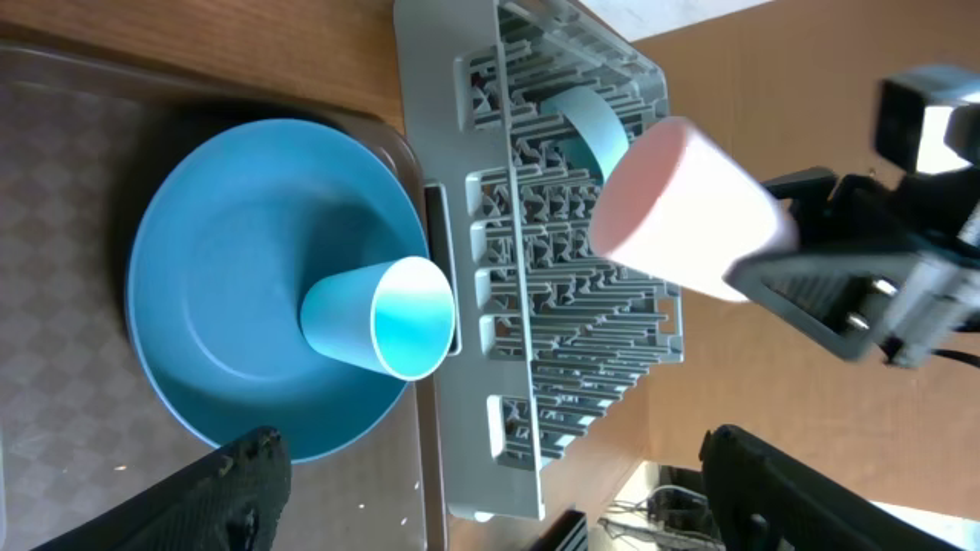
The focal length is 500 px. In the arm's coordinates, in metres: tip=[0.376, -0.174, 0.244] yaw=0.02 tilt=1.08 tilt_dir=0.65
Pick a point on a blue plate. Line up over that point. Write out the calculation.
Blue plate: at (280, 208)
Spot straight below the gripper: (48, 369)
Gap right in the picture ≈ 0.112 m
Gap up in the picture ≈ 0.099 m
Picture right, in the arm's axes = (cos(yaw), sin(yaw)) = (cos(0.02), sin(0.02)) = (1.000, 0.020)
Picture up, in the arm's axes = (-sin(yaw), cos(yaw)) = (-0.020, 1.000)
Move = gap right × picture right + gap up × picture up = 0.112 × (1.000, 0.020) + 0.099 × (-0.020, 1.000) = (0.110, 0.101) m
Goal = tip + move = (0.376, -0.174) + (0.110, 0.101) = (0.486, -0.073) m
Distance to move = √(0.110² + 0.101²) = 0.149 m
Lined up before the move (within 0.02 m)? 0.149 ≥ 0.02, so no
